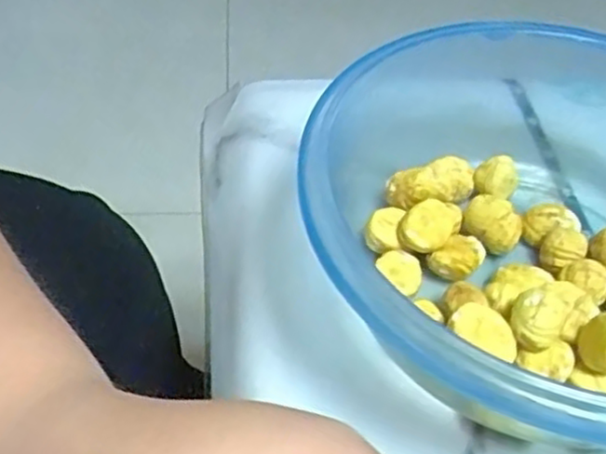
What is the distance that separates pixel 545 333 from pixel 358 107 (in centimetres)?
20.8

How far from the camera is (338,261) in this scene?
0.250m

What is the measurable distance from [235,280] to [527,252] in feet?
0.481

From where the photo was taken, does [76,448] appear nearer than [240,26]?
Yes

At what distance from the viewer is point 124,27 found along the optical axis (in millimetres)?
1597

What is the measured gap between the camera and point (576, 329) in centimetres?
30.3

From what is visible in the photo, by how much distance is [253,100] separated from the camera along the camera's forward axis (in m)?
0.432

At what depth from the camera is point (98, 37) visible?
5.205 feet

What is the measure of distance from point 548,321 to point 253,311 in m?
0.132

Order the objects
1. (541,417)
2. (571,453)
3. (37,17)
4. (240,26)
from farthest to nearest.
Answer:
(240,26) → (37,17) → (571,453) → (541,417)

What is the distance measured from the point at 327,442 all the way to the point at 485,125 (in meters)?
0.291

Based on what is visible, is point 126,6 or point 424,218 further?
point 126,6

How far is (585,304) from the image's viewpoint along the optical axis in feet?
1.004

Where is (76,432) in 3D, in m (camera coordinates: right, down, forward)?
(-0.053, 0.048, 0.164)

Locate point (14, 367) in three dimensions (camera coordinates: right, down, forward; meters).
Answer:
(-0.076, 0.037, 0.184)

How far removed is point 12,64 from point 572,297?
1.547 m

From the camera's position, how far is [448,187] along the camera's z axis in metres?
0.363

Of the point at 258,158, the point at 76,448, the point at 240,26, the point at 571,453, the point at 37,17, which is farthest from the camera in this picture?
the point at 240,26

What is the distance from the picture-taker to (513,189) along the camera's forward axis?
36.4cm

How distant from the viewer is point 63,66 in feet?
5.180

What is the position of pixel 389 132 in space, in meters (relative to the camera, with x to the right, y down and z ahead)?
(0.053, -0.057, 0.427)

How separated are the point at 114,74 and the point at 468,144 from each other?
1.303 meters

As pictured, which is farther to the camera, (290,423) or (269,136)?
(269,136)
